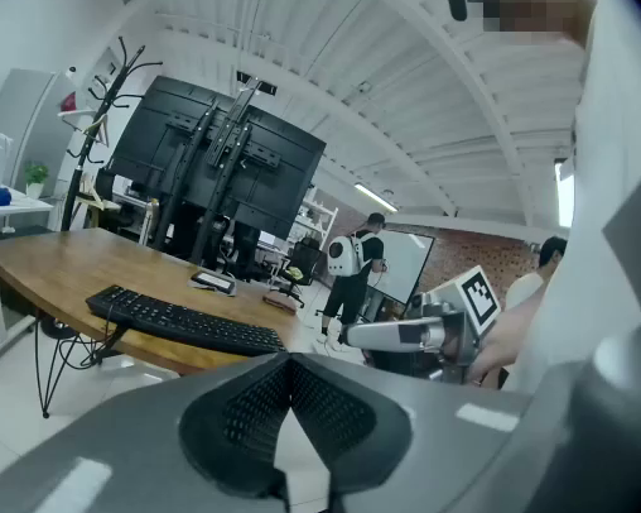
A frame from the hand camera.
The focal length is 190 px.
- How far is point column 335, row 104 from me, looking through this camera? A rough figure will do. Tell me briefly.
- Looks like 2.1 m.
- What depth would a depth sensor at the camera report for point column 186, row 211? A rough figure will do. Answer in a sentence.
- It's roughly 1.8 m from the lens.
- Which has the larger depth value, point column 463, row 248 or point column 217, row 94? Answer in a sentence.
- Point column 463, row 248 sits farther back.
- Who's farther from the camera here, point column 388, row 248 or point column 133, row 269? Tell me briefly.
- Point column 388, row 248, by depth.
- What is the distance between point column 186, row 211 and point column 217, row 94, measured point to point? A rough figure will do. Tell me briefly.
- ~1.4 m
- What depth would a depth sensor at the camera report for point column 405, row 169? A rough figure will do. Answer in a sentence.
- The depth is 2.9 m.
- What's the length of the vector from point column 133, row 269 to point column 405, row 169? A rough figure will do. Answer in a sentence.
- That's roughly 3.5 m.
